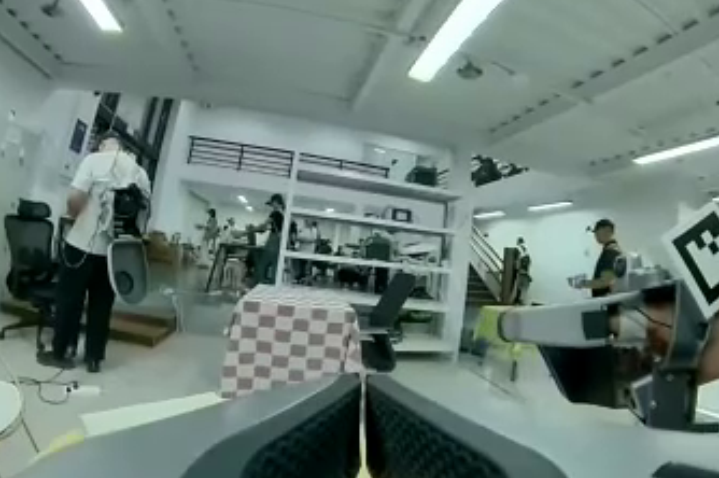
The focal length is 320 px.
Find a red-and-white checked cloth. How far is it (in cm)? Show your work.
Pixel: (289, 334)
Endpoints: (227, 341), (360, 341)
Apparent span = 360 - 227 = 133 px
Actual span ≈ 71.3 cm
Depth = focal length × actual span / apparent span = 320 × 71.3 / 133 = 171.5 cm
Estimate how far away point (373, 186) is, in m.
3.55
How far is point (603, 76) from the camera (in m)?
2.54
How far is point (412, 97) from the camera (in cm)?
376.8
